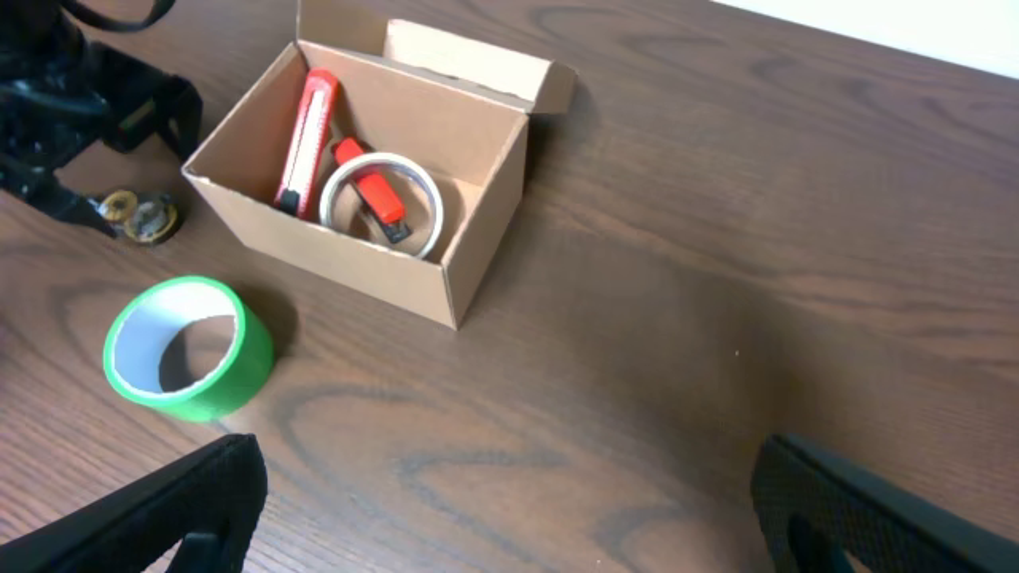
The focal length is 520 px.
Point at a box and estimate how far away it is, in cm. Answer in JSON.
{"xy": [440, 96], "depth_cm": 38.0}
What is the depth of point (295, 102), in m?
0.408
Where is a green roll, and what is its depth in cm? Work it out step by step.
Position in the image: (188, 300)
Edges: (134, 300), (239, 406)
Apparent size = √((239 − 134)² + (406 − 300)²) = 149 px
Actual size ≈ 10.0 cm
Distance from the camera = focal length × actual size ÷ apparent size = 520 × 10.0 ÷ 149 = 34.9 cm
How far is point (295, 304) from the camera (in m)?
0.399
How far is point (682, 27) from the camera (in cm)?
55.2
